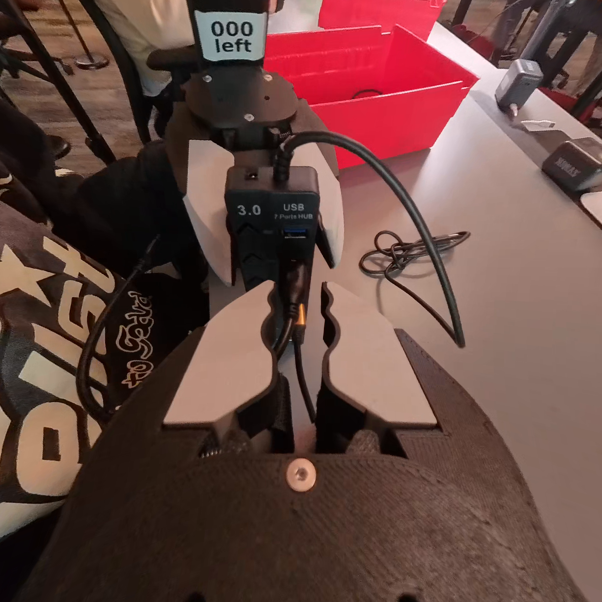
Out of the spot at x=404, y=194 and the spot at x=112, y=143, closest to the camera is the spot at x=404, y=194.
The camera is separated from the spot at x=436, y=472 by 5.4 cm.
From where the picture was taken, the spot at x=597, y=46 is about 161.9 cm away.
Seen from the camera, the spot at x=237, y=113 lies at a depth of 15.9 cm.
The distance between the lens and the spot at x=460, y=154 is 44.6 cm.
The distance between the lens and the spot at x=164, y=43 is 64.5 cm.
